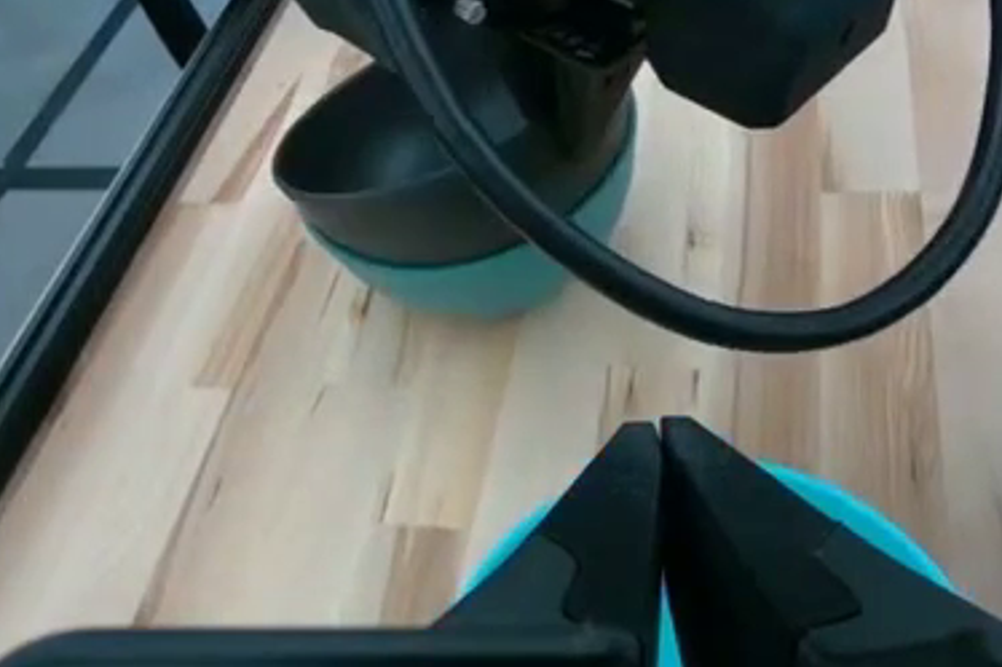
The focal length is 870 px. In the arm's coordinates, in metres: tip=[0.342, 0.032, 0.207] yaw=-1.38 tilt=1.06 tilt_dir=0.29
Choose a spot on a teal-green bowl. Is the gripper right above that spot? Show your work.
Teal-green bowl: at (486, 279)
Going straight down, the gripper lands: below the image
Gap right in the image ≈ -0.073 m
Gap up in the image ≈ 0.181 m
Image right, in the arm's axes = (cos(yaw), sin(yaw)) = (cos(-1.38), sin(-1.38)) = (0.190, -0.982)
Image up, in the arm's axes = (-sin(yaw), cos(yaw)) = (0.982, 0.190)
Move = gap right × image right + gap up × image up = -0.073 × (0.190, -0.982) + 0.181 × (0.982, 0.190) = (0.164, 0.106) m
New position = tip + move = (0.342, 0.032) + (0.164, 0.106) = (0.506, 0.138) m
Length of the move = √(0.164² + 0.106²) = 0.195 m
Lined up (within 0.02 m)? 0.195 ≥ 0.02, so no
